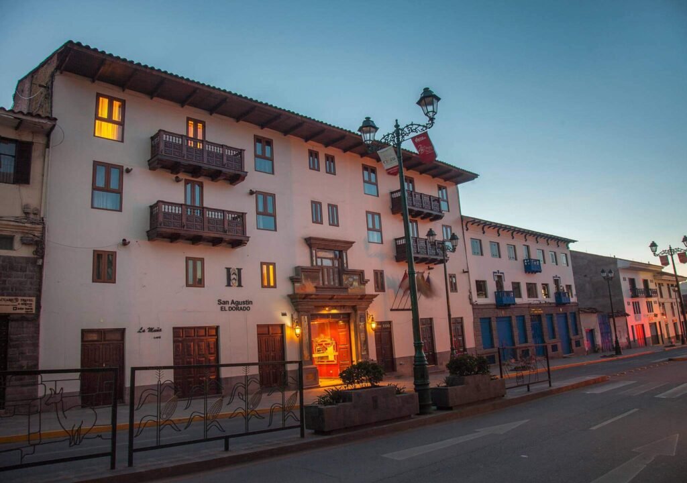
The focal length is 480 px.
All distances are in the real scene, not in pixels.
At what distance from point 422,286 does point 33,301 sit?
21017 mm

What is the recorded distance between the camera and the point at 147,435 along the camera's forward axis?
11203 millimetres

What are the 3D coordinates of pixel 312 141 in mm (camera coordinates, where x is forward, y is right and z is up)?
(26984, -1703, 5596)

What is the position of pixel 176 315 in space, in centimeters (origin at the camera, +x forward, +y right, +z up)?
(2008, -692, -308)

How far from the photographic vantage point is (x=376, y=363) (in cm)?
1116

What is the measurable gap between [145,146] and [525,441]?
718 inches

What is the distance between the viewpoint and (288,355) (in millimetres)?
23141

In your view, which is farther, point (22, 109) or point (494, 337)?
point (494, 337)

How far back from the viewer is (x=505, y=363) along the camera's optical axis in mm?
16812

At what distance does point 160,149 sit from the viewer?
19.8 meters

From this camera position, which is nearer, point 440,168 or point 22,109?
point 22,109

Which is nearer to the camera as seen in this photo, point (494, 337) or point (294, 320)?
point (294, 320)

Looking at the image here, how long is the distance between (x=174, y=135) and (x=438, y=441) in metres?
16.8

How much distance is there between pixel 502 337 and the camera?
37.2 m

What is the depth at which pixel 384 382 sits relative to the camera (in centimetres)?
2484

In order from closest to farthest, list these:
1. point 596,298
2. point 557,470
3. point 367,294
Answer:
1. point 557,470
2. point 367,294
3. point 596,298

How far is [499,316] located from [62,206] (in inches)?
1199

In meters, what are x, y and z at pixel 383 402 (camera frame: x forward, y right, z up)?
(10.47, 0.86, -3.49)

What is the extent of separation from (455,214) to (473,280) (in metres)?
5.09

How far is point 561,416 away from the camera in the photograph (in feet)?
36.3

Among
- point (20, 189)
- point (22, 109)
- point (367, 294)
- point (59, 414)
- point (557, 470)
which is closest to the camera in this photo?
point (557, 470)

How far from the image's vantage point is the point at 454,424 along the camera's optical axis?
10930 millimetres

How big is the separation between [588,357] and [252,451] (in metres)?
38.7
